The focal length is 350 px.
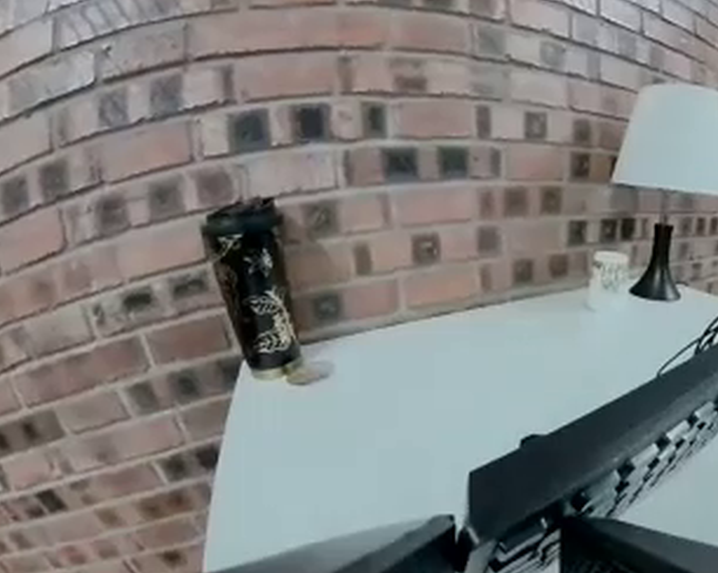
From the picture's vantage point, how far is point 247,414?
37.3cm

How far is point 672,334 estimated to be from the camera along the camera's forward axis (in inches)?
13.45

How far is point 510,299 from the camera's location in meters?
0.56

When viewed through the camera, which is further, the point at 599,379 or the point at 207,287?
the point at 207,287

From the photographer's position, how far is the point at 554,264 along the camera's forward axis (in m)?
0.56

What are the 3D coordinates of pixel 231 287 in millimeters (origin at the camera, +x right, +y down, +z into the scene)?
(-138, -1, 409)

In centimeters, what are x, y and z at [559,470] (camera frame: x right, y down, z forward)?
(5.0, 4.9, 7.4)

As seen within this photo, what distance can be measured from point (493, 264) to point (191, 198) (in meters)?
0.43

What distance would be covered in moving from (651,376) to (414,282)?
351 millimetres

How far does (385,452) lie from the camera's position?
0.27 metres

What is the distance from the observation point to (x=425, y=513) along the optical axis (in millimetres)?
203

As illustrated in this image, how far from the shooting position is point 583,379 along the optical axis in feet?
0.99

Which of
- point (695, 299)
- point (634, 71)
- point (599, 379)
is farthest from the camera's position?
point (634, 71)

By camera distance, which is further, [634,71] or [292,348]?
[634,71]

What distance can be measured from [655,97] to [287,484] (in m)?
0.68

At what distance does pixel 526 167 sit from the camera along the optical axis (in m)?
0.52

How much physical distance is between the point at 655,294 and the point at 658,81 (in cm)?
45.4

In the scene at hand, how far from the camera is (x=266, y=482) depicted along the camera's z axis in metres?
0.27

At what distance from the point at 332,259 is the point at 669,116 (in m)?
0.54

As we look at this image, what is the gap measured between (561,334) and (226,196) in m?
0.46

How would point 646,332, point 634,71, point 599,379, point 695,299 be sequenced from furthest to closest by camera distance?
point 634,71, point 695,299, point 646,332, point 599,379

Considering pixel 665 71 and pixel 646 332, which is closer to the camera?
pixel 646 332

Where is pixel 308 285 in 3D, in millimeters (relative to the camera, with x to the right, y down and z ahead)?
(-68, -2, 509)
